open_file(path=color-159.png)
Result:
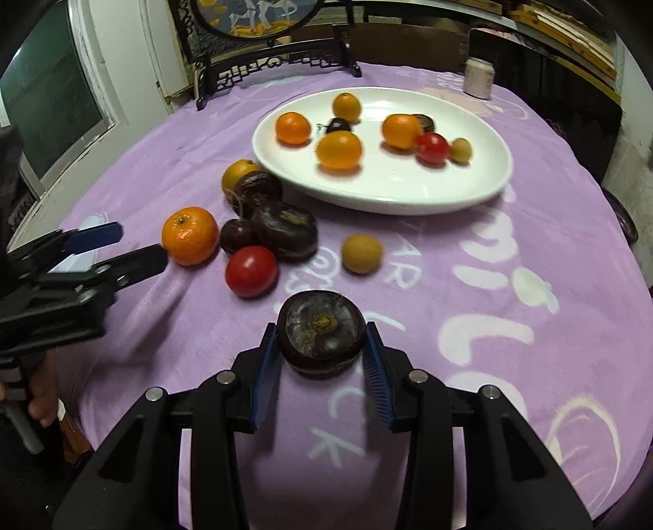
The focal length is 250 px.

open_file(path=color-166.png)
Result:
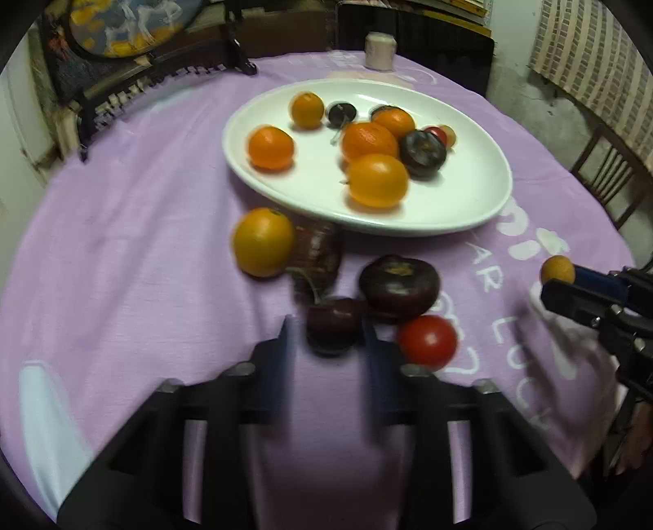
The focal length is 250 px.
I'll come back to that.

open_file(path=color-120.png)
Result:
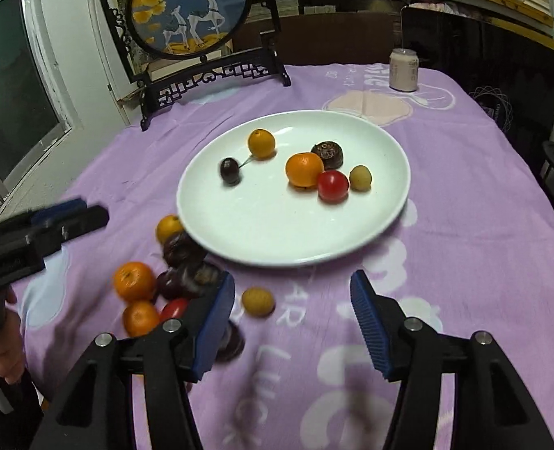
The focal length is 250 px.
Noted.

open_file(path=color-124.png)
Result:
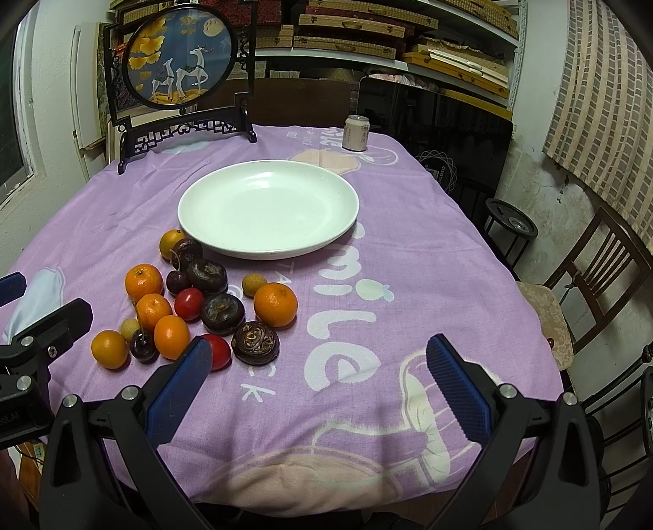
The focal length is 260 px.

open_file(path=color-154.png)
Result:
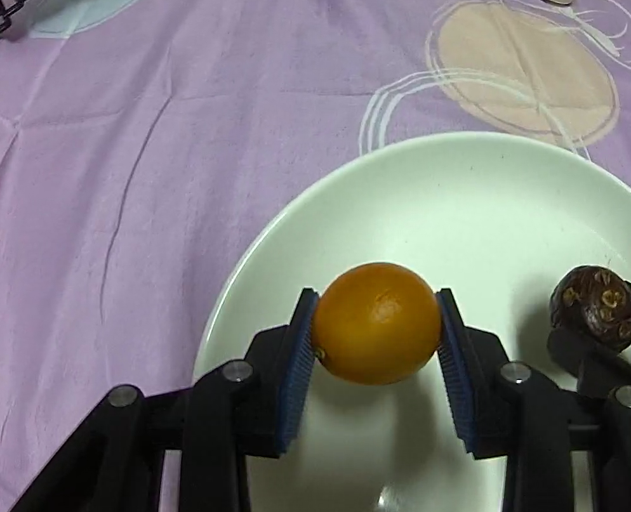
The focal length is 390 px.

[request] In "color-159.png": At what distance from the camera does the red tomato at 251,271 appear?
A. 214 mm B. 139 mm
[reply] B
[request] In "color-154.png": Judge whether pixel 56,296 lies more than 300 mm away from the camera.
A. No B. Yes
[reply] A
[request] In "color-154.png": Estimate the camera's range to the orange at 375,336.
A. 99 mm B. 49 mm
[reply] A
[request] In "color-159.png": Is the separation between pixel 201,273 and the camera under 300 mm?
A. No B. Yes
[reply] B
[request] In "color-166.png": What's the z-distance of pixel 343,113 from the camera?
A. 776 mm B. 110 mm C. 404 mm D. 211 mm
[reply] D
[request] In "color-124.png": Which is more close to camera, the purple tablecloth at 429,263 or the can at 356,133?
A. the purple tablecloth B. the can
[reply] A
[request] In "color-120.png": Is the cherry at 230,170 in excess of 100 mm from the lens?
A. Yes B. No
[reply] A
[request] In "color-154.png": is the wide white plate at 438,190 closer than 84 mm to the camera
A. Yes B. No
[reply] B
